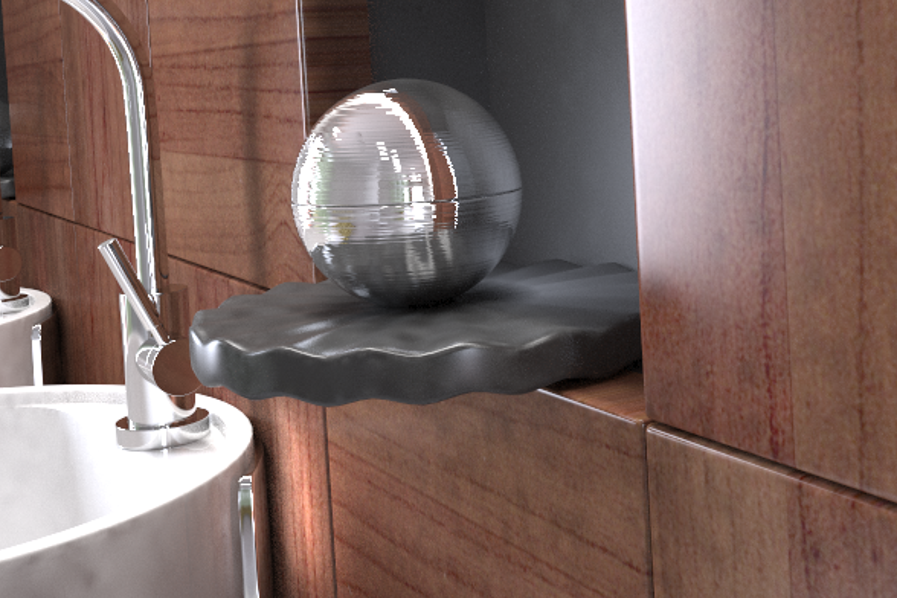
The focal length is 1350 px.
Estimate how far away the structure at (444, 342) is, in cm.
61.9
